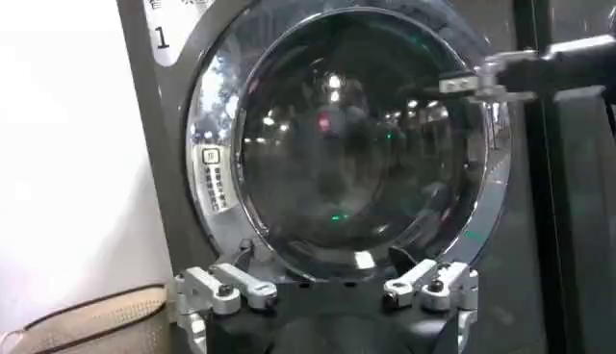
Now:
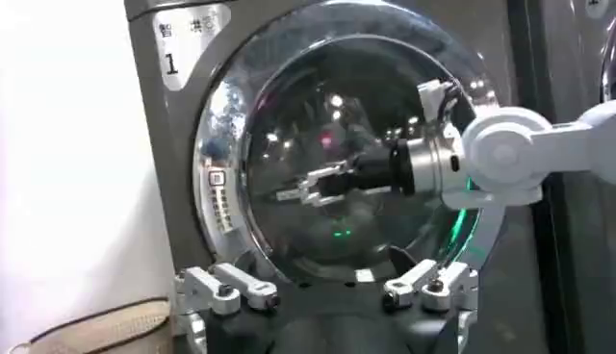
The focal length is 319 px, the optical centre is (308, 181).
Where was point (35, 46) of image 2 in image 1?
[24, 27]
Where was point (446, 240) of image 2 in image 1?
[445, 224]
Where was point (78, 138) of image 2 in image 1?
[72, 122]
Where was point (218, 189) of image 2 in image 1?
[213, 167]
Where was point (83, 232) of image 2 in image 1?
[79, 218]
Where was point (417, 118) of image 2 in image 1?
[417, 102]
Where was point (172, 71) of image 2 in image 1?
[163, 45]
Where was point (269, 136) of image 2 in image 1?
[264, 119]
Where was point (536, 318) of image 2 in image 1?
[535, 303]
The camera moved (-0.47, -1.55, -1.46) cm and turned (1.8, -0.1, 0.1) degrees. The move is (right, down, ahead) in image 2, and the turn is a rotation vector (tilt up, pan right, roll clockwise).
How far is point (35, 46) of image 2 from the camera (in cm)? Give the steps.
Match in image 1: (24, 27)
Lens distortion: small
With the camera's turn undone = (24, 27) rotated by (-1.8, 0.1, -0.1) degrees = (29, 40)
Shift in x = 29 - 35 = -6 px, too small to triangulate
Depth ~ 114.2 cm
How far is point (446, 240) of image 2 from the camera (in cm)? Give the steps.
Match in image 1: (445, 224)
Lens distortion: small
With the camera's turn undone = (445, 224) rotated by (-1.8, 0.1, -0.1) degrees = (446, 234)
Shift in y = 234 - 240 = -6 px, too small to triangulate
Depth ~ 57.9 cm
